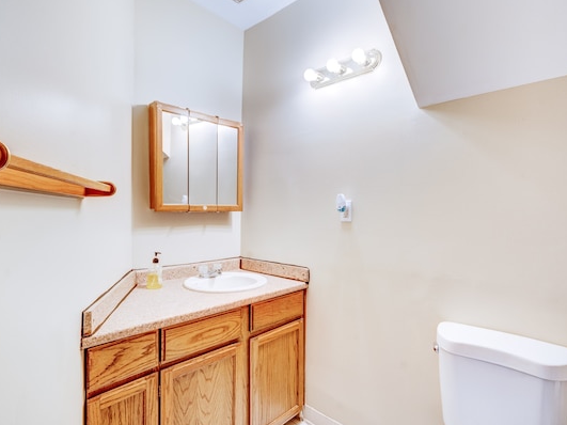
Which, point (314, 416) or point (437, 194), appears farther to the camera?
point (314, 416)

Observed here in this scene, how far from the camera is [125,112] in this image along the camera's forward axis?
5.15 feet

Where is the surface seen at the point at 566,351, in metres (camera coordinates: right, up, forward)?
(0.99, -0.49, 1.03)

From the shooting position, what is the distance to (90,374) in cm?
104

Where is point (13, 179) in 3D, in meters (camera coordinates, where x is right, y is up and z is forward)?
(-0.55, 0.07, 0.64)

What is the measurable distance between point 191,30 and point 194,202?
44.5 inches

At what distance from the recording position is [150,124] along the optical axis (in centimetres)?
178

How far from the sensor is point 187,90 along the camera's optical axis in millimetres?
1994

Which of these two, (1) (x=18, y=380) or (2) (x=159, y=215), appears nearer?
(1) (x=18, y=380)

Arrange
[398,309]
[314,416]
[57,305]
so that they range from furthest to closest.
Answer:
[314,416] > [398,309] > [57,305]

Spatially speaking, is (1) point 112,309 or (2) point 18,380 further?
(1) point 112,309

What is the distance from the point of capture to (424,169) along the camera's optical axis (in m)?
1.42

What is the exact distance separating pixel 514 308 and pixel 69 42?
1.84 metres

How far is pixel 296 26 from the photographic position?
1978 mm

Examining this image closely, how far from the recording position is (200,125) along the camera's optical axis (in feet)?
6.49

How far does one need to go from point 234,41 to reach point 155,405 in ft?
7.56

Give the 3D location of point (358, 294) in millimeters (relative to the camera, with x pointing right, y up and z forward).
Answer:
(413, -451, 1651)

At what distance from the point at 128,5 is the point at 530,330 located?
7.79ft

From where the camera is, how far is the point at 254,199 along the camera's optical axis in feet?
7.28

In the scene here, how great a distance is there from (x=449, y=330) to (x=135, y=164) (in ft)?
5.90

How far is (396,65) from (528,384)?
1445mm

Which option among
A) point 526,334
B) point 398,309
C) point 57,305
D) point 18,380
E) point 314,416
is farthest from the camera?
point 314,416

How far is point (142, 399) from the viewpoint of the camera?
1199 millimetres
